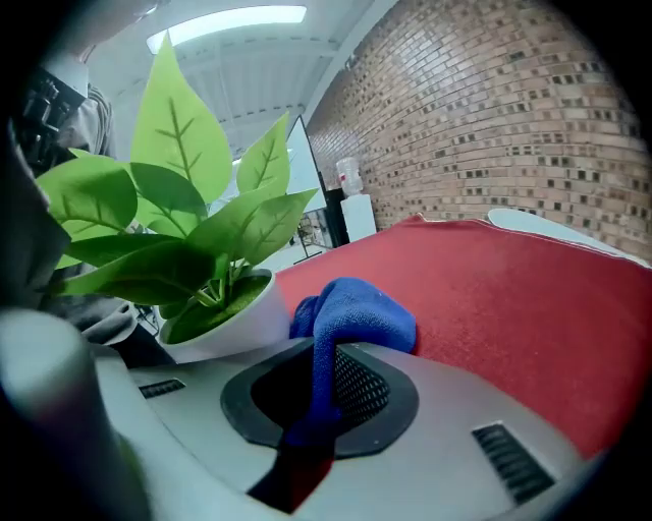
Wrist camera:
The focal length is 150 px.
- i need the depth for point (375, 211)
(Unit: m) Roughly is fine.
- The depth is 2.45 meters.
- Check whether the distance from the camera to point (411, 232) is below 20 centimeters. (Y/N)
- N
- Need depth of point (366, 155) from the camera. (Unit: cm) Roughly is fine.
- Somewhere near 206 centimeters.
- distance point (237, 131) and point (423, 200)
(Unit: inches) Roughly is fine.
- Looks like 198 inches.
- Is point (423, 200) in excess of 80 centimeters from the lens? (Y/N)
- Y
